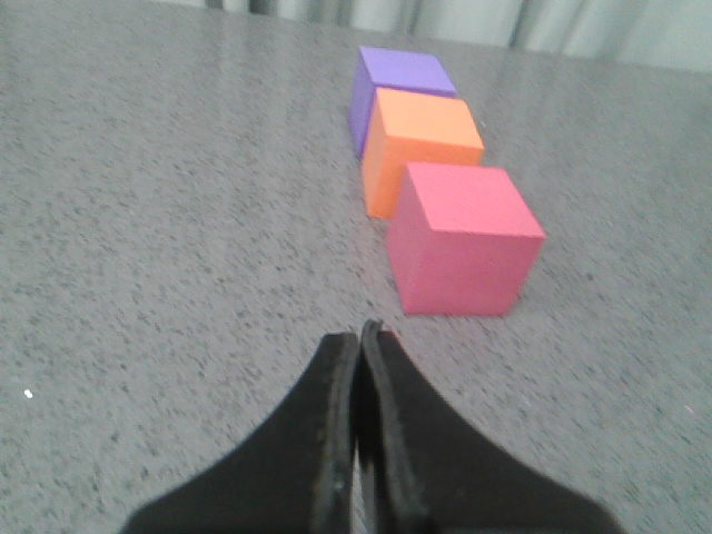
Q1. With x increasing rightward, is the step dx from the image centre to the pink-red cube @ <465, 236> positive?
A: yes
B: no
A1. A

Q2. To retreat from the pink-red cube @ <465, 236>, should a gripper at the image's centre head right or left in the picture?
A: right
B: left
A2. B

